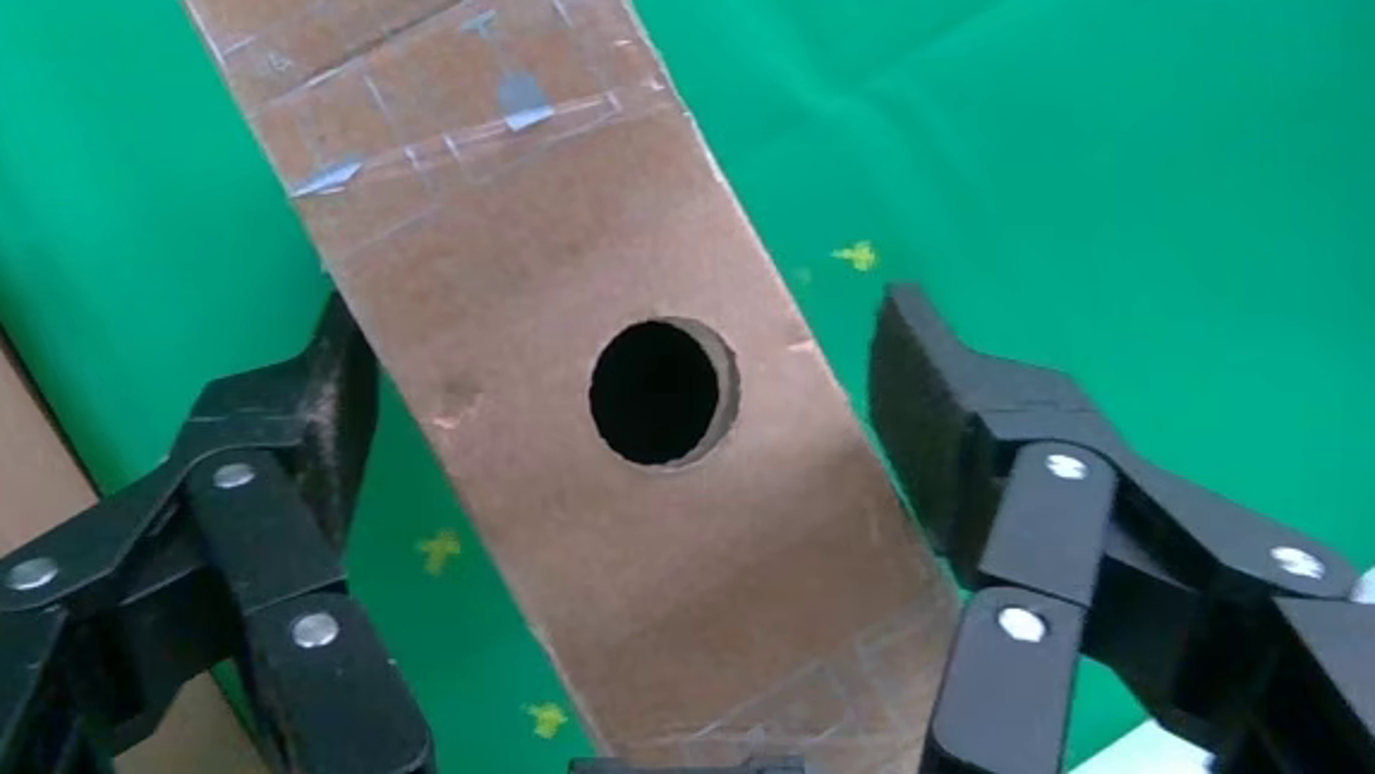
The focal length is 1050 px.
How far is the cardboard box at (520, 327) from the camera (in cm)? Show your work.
Real span ≈ 5.1 cm
Endpoints: (403, 392), (739, 208)
Apparent span = √((739 - 403)² + (392 - 208)²) = 383 px
Distance from the camera = focal length · real span / apparent span = 1050 · 5.1 / 383 = 14.0 cm
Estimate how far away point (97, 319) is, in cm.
34.4
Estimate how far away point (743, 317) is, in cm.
13.9
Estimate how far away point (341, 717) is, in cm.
8.2
